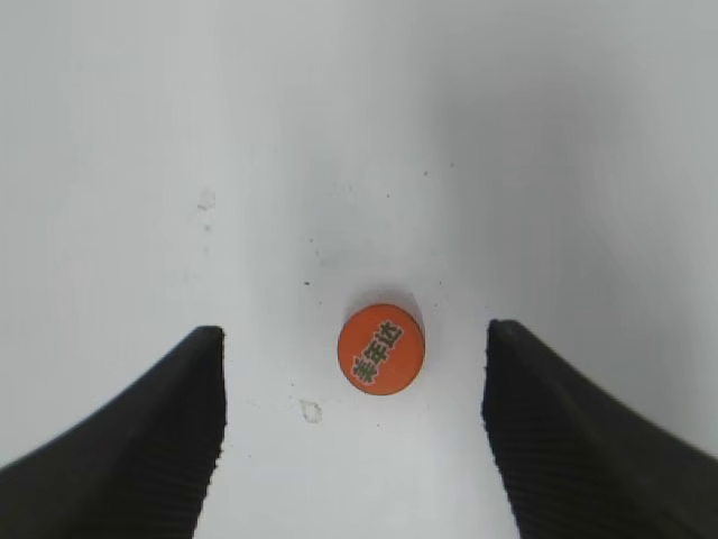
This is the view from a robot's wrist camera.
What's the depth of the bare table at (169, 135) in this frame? 20.4 cm
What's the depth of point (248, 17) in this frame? 19.8 cm
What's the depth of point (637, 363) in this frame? 17.3 cm
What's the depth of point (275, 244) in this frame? 19.6 cm
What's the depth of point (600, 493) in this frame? 6.8 cm
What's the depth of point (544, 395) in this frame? 8.8 cm
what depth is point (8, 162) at 22.4 cm
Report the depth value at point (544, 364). 9.7 cm
